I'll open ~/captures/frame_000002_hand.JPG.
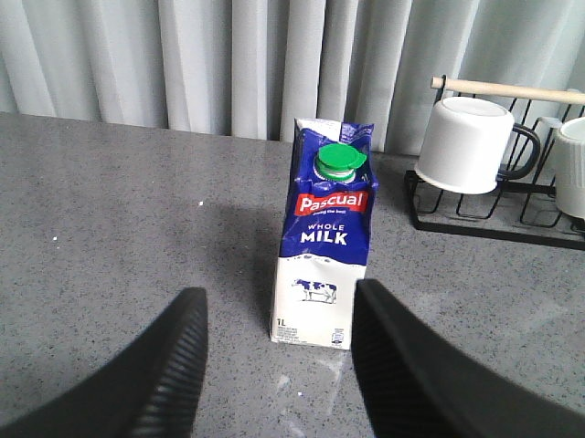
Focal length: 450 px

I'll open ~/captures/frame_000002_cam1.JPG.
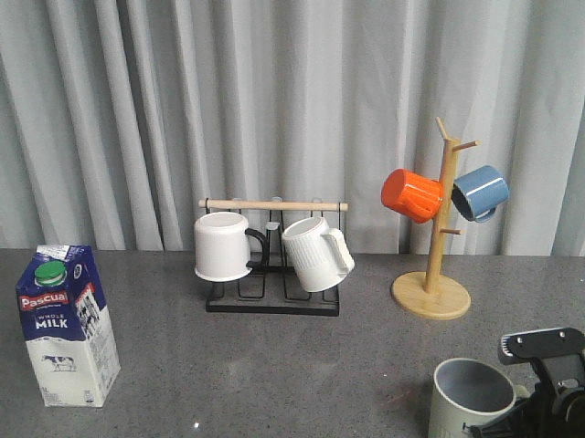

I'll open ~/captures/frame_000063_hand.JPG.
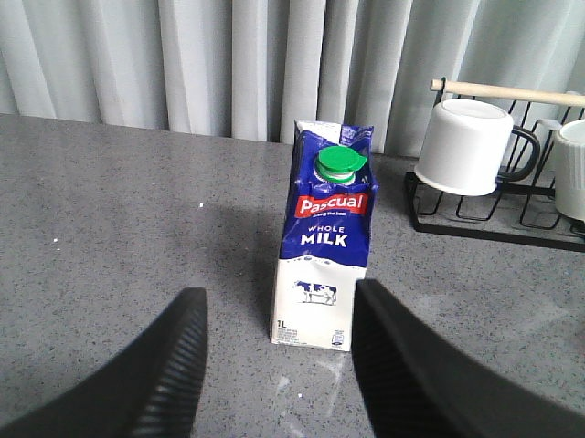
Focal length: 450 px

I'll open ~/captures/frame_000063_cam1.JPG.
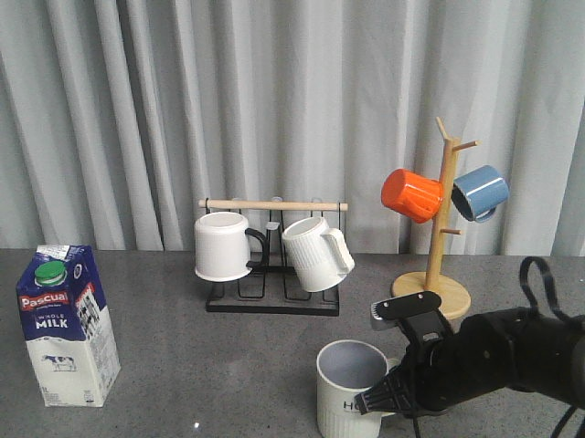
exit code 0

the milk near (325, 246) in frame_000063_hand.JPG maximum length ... 21 centimetres
